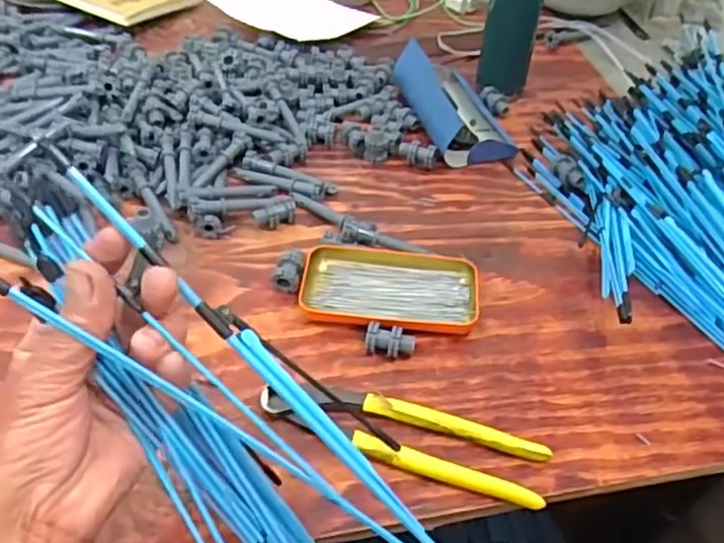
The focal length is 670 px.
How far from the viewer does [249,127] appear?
700mm

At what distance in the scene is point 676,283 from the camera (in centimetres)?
58.5

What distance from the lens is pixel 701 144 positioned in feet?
2.271

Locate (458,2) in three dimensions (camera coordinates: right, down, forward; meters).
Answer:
(0.144, -0.401, 0.995)

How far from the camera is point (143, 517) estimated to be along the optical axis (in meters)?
0.439

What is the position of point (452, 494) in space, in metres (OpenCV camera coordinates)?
(0.061, 0.150, 0.449)

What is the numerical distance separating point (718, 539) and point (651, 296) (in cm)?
66.4

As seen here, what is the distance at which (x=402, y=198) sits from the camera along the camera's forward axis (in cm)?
67.7

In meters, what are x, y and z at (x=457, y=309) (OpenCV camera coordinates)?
(0.080, 0.032, 0.558)

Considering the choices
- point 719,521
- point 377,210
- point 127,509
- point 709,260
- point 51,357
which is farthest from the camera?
point 719,521

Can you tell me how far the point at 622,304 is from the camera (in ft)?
1.723

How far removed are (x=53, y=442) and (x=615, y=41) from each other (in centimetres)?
94.4

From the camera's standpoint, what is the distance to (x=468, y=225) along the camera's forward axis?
0.651 meters

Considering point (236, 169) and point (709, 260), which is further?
point (236, 169)

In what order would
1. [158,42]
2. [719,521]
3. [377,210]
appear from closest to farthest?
[377,210]
[158,42]
[719,521]

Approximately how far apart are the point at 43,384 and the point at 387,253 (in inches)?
13.57

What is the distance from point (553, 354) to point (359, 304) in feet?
0.540

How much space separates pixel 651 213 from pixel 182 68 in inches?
21.13

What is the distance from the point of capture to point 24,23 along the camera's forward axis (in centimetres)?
87.4

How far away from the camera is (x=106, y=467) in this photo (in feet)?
1.038

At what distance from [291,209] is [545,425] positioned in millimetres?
298

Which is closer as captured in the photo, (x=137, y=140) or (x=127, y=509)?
(x=127, y=509)

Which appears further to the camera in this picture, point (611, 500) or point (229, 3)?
point (611, 500)
